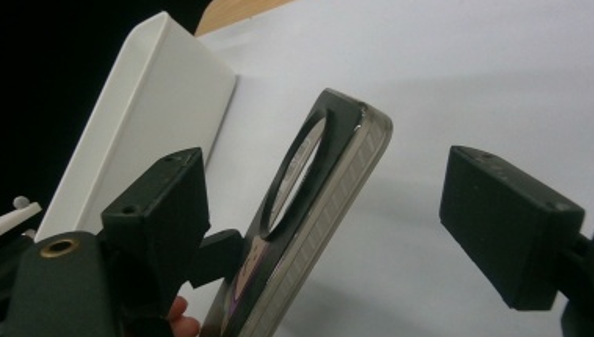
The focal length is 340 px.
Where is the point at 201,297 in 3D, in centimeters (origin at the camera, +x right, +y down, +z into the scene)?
(-8.1, 10.9, 28.5)

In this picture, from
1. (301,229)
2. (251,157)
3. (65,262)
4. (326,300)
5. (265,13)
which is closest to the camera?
(65,262)

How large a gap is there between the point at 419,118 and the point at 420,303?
0.361 ft

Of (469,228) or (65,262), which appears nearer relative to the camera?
(65,262)

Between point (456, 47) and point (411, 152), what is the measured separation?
74 millimetres

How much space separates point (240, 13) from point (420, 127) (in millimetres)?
380

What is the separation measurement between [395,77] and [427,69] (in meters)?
0.022

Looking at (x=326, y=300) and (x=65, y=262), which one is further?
(x=326, y=300)

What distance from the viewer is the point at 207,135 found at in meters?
0.353

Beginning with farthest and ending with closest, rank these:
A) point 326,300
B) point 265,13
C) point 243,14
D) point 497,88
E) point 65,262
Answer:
point 243,14 → point 265,13 → point 326,300 → point 497,88 → point 65,262

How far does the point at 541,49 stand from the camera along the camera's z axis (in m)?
0.181

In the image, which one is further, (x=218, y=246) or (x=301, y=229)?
(x=218, y=246)

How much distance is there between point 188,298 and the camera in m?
0.296

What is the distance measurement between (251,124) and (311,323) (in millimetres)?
194

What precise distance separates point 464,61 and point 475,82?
18mm

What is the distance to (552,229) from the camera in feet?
0.222

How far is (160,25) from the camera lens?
0.339 m

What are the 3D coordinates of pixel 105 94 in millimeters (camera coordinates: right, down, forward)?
(-200, -77, 359)

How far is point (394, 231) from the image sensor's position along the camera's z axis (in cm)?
19.8

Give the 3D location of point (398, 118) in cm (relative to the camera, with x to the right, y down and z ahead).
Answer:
(6.7, -3.3, 22.5)

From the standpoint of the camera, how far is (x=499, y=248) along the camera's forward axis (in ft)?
0.264

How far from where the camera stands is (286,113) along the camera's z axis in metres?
0.305

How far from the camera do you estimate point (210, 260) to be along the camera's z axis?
0.608 feet
